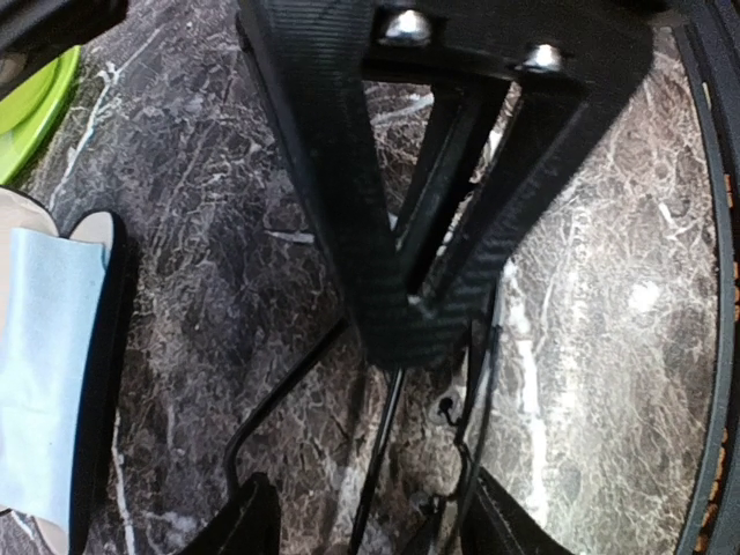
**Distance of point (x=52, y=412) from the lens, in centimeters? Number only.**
13.6

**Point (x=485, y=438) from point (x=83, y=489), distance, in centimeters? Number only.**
15.0

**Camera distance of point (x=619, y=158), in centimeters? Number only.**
13.1

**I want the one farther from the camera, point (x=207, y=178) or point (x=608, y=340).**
point (x=207, y=178)

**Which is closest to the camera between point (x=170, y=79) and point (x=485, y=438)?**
point (x=485, y=438)

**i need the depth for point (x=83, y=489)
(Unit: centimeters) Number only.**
11.2

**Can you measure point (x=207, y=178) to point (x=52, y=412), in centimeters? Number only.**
13.1

